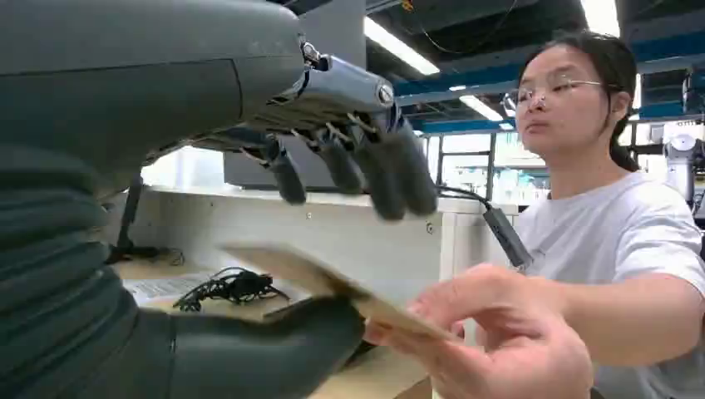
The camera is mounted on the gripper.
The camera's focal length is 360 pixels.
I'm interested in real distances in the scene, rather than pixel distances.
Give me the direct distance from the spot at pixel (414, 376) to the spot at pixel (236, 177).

0.458 meters

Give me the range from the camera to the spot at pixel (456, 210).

0.381 meters

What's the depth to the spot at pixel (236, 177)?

0.671 meters

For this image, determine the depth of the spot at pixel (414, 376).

0.473 meters

